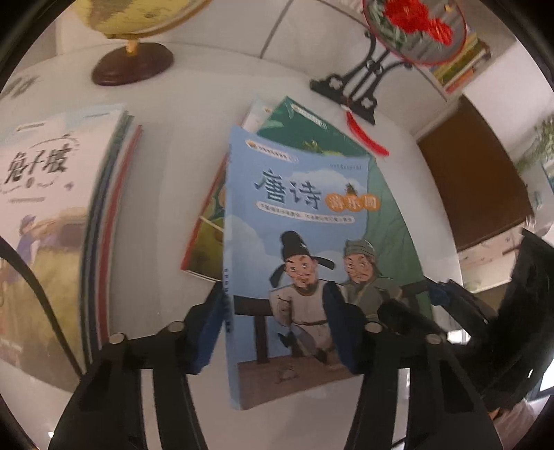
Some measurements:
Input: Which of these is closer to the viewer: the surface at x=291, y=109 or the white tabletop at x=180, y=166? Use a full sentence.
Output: Of the surface at x=291, y=109 and the white tabletop at x=180, y=166, the shallower in depth is the white tabletop at x=180, y=166.
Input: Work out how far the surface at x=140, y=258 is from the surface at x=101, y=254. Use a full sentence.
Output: The straight-line distance between the surface at x=140, y=258 and the surface at x=101, y=254 is 3.2 centimetres.
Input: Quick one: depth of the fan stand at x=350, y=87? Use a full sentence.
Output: The depth of the fan stand at x=350, y=87 is 33.5 centimetres.
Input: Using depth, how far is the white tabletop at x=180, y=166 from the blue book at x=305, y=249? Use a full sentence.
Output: A straight line from the white tabletop at x=180, y=166 to the blue book at x=305, y=249 would be 13.2 centimetres long.
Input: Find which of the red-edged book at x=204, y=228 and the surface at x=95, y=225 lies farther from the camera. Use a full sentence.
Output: Looking at the red-edged book at x=204, y=228 and the surface at x=95, y=225, the one further back is the red-edged book at x=204, y=228.
